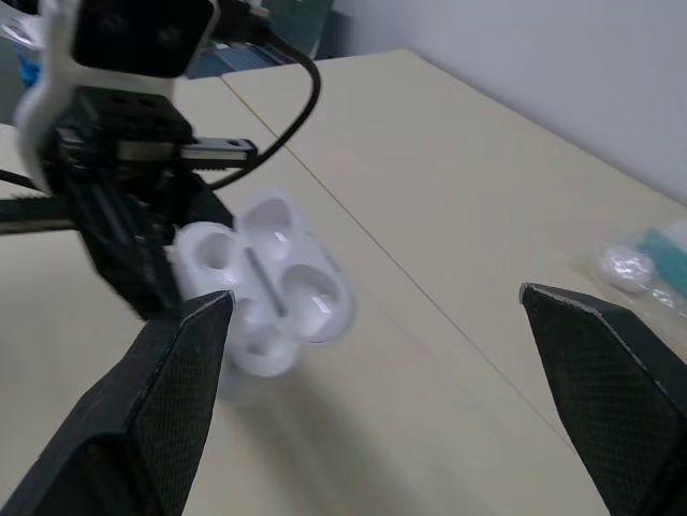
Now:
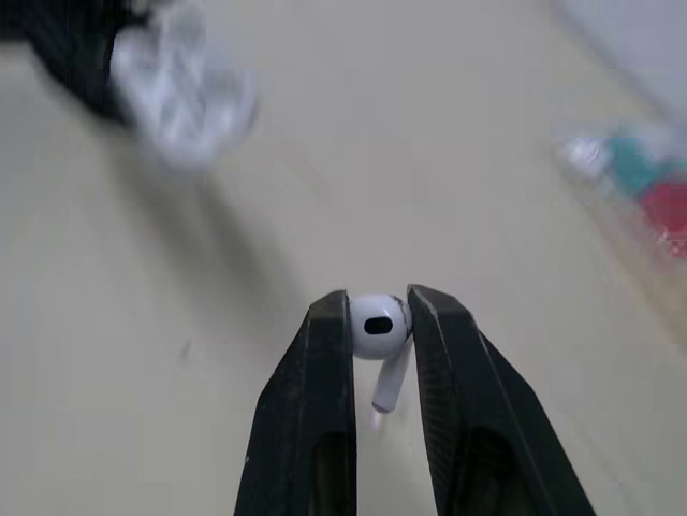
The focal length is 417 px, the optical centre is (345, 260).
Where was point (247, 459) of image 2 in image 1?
on the gripper
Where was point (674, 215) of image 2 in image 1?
out of view
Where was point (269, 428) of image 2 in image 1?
on the gripper
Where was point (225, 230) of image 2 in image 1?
[271, 453]
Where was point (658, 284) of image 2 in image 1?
out of view
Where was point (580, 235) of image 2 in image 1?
hidden
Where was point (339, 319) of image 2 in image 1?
on the gripper
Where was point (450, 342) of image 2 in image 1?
on the gripper
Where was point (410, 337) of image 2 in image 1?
on the gripper
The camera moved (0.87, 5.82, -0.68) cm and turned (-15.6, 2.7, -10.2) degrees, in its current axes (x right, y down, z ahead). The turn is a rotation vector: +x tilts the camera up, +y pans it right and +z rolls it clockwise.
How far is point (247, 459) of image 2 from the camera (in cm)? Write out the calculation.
Match in image 1: it moves with the camera, so can't triangulate
Depth ≈ 5.9 cm
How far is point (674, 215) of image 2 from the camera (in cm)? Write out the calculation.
Match in image 1: out of view, so can't triangulate
Depth ≈ 37.7 cm
